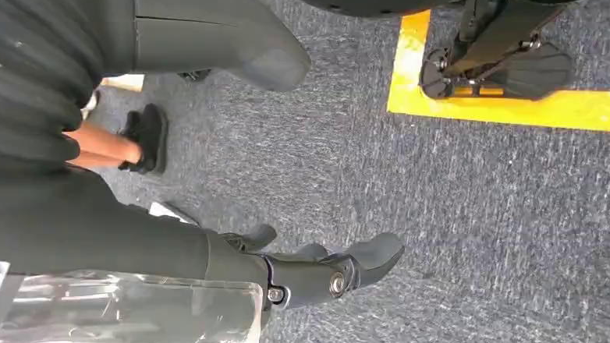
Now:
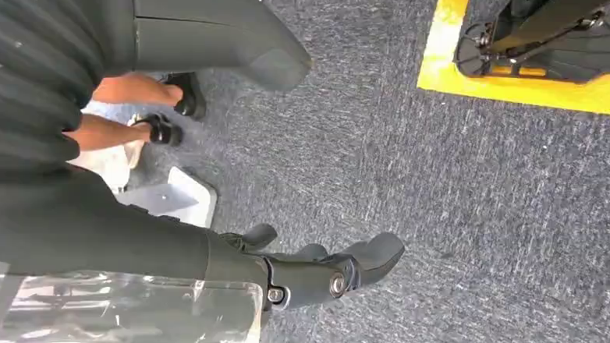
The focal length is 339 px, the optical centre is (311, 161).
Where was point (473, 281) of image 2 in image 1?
[455, 299]
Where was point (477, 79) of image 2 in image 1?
[441, 101]
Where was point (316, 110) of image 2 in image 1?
[292, 138]
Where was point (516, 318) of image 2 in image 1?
[500, 335]
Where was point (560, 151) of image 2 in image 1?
[525, 165]
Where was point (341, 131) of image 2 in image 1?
[318, 157]
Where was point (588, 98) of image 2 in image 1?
[544, 114]
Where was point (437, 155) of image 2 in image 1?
[410, 176]
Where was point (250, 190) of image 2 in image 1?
[231, 221]
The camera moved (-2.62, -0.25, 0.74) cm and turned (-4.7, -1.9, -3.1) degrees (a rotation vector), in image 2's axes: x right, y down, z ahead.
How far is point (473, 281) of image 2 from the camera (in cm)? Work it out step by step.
Match in image 1: (455, 299)
Lens distortion: small
Without the rotation = (455, 299) rotated by (4.7, 1.9, 3.1) degrees = (457, 277)
Shift in x = 457 - 473 = -16 px
Pixels from centre = 457 - 311 = 146 px
Depth = (focal length * move right - pixels from centre * move ahead) / shift = (339 * (-2.62) - 146 * 0.74) / (-16) = (-888.18 - 108.04) / (-16) = -996.22 / (-16) = 62.3 cm
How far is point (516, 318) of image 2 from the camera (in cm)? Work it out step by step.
Match in image 1: (500, 335)
Lens distortion: small
Without the rotation = (500, 335) rotated by (4.7, 1.9, 3.1) degrees = (498, 314)
Shift in x = 498 - 516 = -18 px
Pixels from centre = 498 - 311 = 187 px
Depth = (focal length * move right - pixels from centre * move ahead) / shift = (339 * (-2.62) - 187 * 0.74) / (-18) = (-888.18 - 138.38) / (-18) = -1026.56 / (-18) = 57.0 cm
